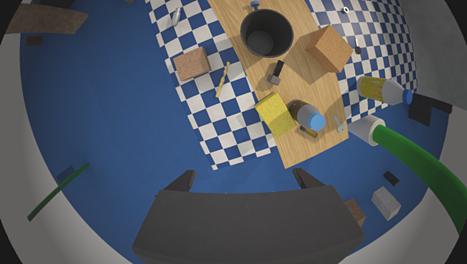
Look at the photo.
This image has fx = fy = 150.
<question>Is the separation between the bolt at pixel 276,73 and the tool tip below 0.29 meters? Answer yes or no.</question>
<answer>Yes</answer>
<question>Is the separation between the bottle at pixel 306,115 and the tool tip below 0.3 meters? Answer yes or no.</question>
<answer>Yes</answer>
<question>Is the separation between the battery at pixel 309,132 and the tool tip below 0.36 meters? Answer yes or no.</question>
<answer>Yes</answer>
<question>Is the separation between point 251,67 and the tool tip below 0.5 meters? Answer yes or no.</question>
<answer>Yes</answer>
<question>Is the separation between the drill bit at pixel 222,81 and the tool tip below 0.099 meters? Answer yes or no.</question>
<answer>No</answer>
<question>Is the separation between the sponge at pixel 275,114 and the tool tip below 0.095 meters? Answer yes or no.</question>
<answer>No</answer>
